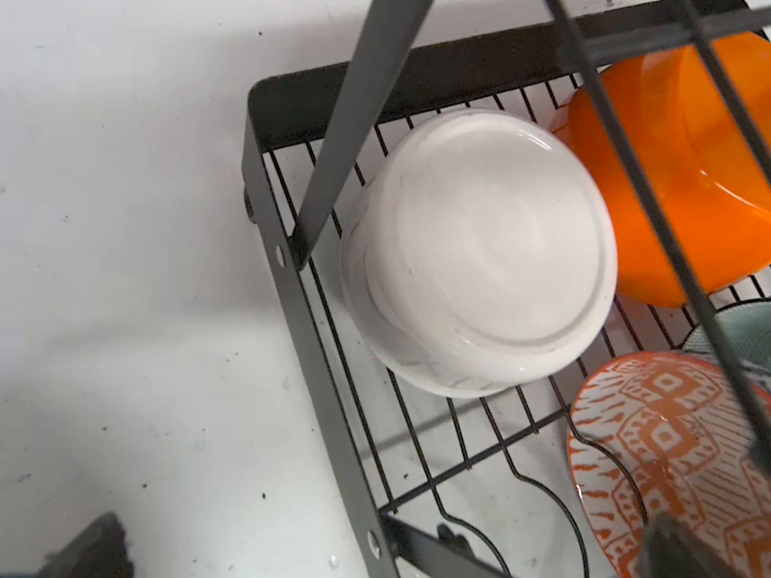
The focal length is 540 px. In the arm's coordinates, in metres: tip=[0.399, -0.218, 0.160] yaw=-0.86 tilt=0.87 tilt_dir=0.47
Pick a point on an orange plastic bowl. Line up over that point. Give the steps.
Orange plastic bowl: at (721, 206)
Where the gripper would land: (278, 490)
Gap right in the picture ~ 0.153 m
Gap up in the picture ~ 0.097 m
Picture right, in the arm's axes = (cos(yaw), sin(yaw)) = (cos(-0.86), sin(-0.86)) = (0.652, -0.758)
Picture up, in the arm's axes = (-sin(yaw), cos(yaw)) = (0.758, 0.652)
Move = gap right * picture right + gap up * picture up = 0.153 * (0.652, -0.758) + 0.097 * (0.758, 0.652) = (0.173, -0.053) m
New position = tip + move = (0.399, -0.218) + (0.173, -0.053) = (0.572, -0.271) m
Length of the move = sqrt(0.173**2 + (-0.053)**2) = 0.181 m
Already lined up (within 0.02 m)? 0.181 >= 0.02, so no
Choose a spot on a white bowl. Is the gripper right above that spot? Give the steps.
White bowl: at (481, 243)
Where the gripper would land: (278, 490)
Gap right in the picture ~ 0.060 m
Gap up in the picture ~ 0.080 m
Picture right, in the arm's axes = (cos(yaw), sin(yaw)) = (cos(-0.86), sin(-0.86)) = (0.652, -0.758)
Picture up, in the arm's axes = (-sin(yaw), cos(yaw)) = (0.758, 0.652)
Move = gap right * picture right + gap up * picture up = 0.060 * (0.652, -0.758) + 0.080 * (0.758, 0.652) = (0.100, 0.007) m
New position = tip + move = (0.399, -0.218) + (0.100, 0.007) = (0.499, -0.211) m
Length of the move = sqrt(0.100**2 + 0.007**2) = 0.100 m
Lined up (within 0.02 m)? 0.100 >= 0.02, so no
